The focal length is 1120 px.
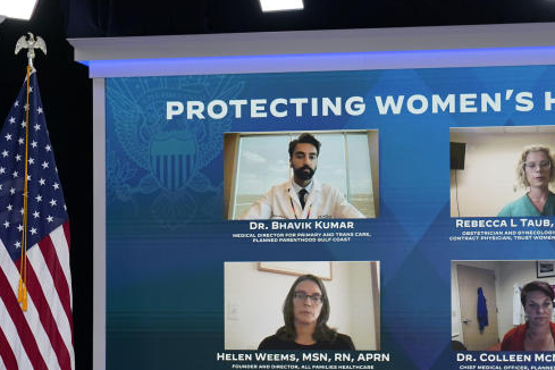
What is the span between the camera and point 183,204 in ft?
23.7

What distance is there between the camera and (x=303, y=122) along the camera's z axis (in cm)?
719

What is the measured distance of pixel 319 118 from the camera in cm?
719

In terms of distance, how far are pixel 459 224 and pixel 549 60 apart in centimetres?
115

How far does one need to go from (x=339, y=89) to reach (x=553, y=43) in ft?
4.34

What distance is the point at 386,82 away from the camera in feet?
23.6

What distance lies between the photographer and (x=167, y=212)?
723cm

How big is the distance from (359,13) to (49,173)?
217 centimetres

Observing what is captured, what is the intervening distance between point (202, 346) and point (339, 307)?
0.91 m

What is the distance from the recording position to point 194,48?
7.20 meters

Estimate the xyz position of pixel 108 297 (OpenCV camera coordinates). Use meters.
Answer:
(-1.10, 0.73, 7.21)

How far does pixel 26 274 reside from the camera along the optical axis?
6.50 meters

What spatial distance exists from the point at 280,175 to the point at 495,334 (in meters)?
1.66

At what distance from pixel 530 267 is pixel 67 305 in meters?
2.83

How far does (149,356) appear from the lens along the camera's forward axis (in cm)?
716

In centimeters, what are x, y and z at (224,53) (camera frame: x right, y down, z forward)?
(-34, -84, 718)

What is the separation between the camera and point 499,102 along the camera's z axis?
23.3 feet

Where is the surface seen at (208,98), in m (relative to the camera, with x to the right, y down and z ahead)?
(-0.45, -0.56, 7.27)
